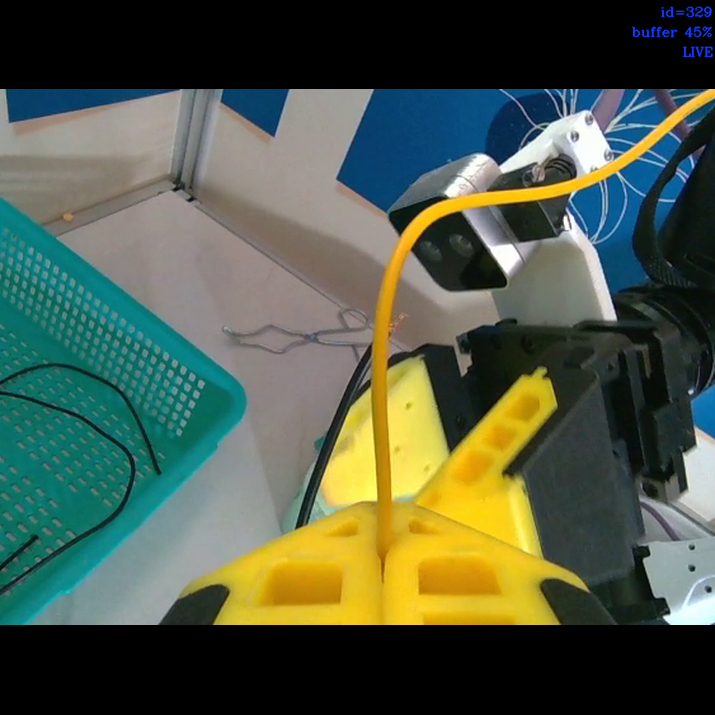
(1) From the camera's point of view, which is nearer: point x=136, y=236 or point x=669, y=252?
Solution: point x=669, y=252
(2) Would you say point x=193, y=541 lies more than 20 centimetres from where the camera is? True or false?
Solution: true
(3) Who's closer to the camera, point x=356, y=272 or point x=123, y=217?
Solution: point x=123, y=217
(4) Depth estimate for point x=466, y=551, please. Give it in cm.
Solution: 7.2 centimetres
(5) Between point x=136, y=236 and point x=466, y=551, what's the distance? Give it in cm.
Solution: 69.9 centimetres
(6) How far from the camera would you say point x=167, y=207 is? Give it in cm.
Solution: 73.0 centimetres
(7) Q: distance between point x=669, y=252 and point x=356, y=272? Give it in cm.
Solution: 61.4 centimetres
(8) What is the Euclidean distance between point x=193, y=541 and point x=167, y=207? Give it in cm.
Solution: 48.9 centimetres
